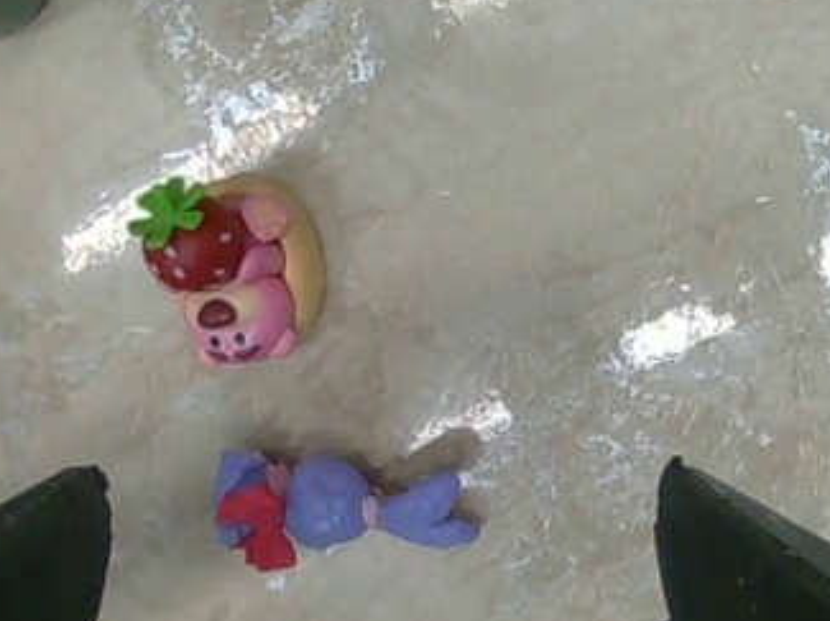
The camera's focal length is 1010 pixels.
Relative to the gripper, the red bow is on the left.
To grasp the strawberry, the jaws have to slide left.
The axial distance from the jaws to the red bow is 4 inches.
